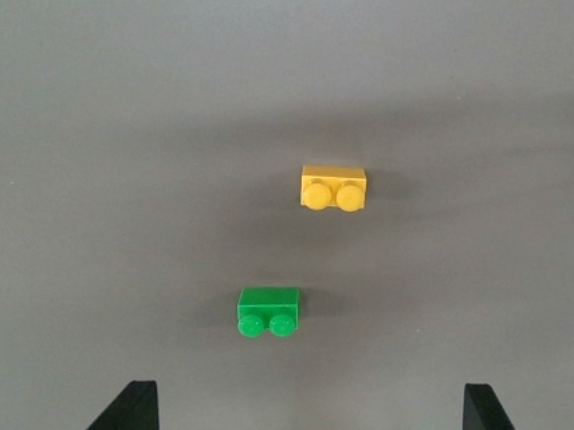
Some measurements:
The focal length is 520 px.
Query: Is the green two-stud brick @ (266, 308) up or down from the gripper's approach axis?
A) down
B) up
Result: A) down
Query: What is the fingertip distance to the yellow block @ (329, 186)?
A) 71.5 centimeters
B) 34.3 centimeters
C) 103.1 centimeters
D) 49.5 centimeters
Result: B) 34.3 centimeters
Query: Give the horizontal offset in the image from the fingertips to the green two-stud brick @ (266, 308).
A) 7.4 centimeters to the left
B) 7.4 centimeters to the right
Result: A) 7.4 centimeters to the left
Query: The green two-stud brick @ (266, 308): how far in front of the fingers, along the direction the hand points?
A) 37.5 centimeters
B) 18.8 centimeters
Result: A) 37.5 centimeters
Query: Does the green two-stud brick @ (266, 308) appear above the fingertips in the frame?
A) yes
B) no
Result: A) yes
